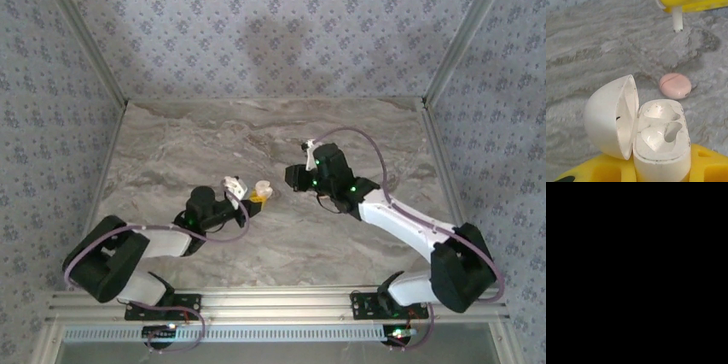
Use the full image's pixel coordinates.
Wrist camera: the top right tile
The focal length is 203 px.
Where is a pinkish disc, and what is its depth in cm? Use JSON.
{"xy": [675, 85], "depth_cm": 30.3}
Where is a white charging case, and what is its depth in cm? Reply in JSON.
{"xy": [662, 150], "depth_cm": 6.9}
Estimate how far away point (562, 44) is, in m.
0.40
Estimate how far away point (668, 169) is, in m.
0.06
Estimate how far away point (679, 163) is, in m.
0.06
